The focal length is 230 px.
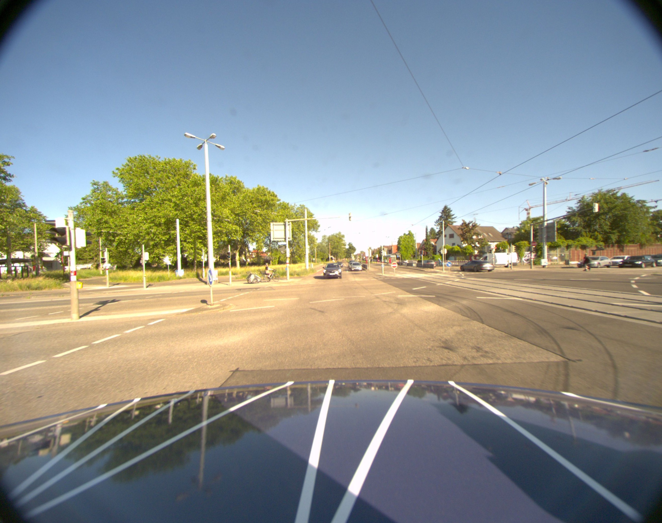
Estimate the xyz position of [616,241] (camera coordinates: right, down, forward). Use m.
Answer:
(61.65, -4.80, 50.41)

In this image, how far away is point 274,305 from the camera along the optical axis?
9.32 m

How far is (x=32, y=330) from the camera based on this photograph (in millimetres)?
6529

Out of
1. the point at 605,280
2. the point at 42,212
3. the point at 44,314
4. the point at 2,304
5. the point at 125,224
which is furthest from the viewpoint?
the point at 42,212

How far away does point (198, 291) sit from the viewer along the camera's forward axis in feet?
53.4

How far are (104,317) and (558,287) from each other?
20.9 m

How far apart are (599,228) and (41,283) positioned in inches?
3259

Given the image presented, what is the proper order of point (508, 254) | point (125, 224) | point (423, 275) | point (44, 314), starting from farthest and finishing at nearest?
point (508, 254) > point (125, 224) > point (423, 275) > point (44, 314)

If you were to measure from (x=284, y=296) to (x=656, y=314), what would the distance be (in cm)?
1256

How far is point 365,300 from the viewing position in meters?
10.1

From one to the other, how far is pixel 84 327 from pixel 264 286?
36.9 feet

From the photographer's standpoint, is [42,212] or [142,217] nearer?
[142,217]

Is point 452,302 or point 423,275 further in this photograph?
point 423,275

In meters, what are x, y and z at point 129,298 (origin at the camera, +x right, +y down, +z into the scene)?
(-11.86, 2.00, 13.57)

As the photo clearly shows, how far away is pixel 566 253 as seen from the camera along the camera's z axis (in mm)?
41902

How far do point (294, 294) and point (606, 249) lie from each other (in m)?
66.3

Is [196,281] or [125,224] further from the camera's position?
[125,224]

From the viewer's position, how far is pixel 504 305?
26.8 ft

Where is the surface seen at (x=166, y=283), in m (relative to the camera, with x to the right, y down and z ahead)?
(-17.81, 2.07, 24.93)

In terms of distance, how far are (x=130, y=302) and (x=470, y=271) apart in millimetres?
32735

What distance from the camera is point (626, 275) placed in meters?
17.6

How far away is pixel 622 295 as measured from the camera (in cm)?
971

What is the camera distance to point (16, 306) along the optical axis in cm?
1177
